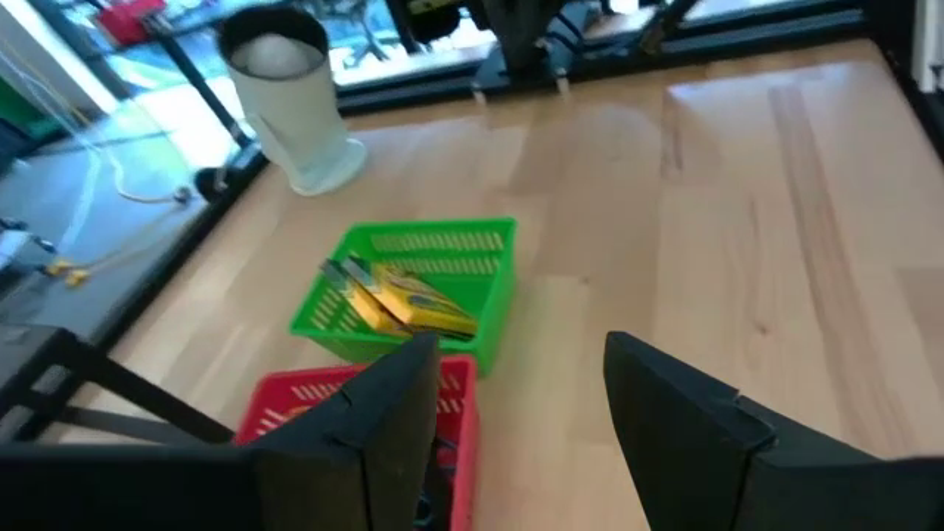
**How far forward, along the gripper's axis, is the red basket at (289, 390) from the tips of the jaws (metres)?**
roughly 0.172 m

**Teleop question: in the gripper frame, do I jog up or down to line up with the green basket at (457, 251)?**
down

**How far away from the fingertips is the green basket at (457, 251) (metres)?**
roughly 0.287 m

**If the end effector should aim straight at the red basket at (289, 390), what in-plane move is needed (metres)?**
0.134 m to the left / 0.127 m down

